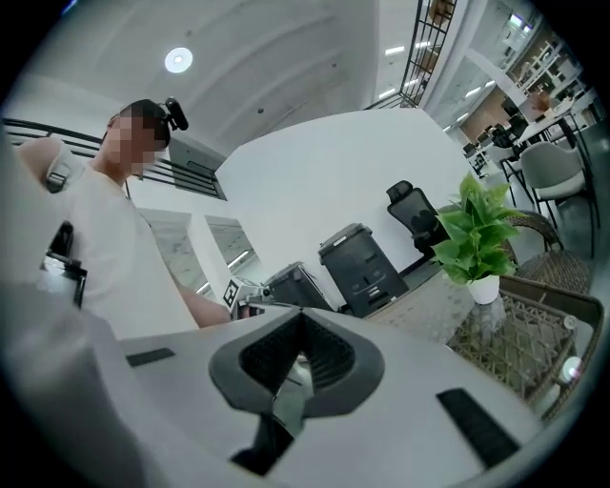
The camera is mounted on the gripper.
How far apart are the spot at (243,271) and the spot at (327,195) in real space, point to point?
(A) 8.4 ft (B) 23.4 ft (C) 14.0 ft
(C)
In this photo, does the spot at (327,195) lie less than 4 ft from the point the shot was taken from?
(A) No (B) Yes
(A)
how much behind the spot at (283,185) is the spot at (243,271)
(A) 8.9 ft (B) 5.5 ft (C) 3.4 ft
(A)
